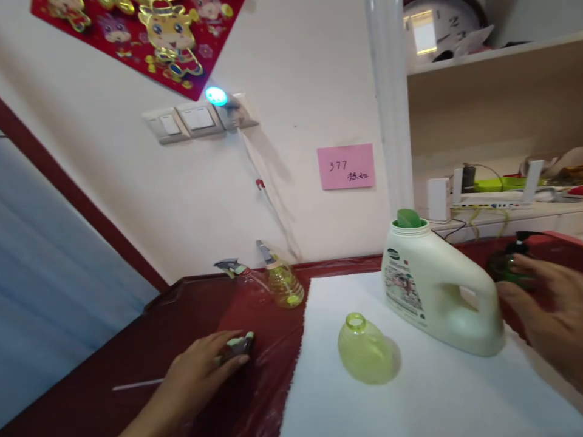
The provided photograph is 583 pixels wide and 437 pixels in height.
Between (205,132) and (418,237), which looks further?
(205,132)

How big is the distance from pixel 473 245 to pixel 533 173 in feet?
1.023

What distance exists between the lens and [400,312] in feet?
1.131

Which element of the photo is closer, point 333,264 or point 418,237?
point 418,237

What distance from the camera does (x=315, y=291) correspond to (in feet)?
1.644

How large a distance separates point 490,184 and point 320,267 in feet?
2.676

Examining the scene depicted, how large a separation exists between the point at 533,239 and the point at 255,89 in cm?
88.4

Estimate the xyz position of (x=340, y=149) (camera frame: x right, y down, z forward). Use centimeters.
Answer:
(12.4, -22.8, 46.0)

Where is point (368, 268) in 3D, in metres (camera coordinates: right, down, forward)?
(0.224, 0.193, 0.527)

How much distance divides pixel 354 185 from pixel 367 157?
0.097 meters

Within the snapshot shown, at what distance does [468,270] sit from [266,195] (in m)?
0.472

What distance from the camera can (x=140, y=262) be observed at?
0.755m

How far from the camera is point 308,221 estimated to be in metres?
0.576

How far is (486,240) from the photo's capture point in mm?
502

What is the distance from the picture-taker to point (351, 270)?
54.2 centimetres

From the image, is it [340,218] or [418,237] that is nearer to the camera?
[418,237]

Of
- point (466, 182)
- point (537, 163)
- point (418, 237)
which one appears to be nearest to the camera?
point (418, 237)

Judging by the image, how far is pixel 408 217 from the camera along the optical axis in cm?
27.3

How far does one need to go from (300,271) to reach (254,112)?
579 mm

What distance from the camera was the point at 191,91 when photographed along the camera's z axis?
460 mm

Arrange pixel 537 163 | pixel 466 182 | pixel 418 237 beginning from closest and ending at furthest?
pixel 418 237 → pixel 537 163 → pixel 466 182

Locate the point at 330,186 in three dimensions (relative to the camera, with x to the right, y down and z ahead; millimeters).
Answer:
(108, -114, 510)

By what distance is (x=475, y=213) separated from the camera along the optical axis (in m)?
0.527
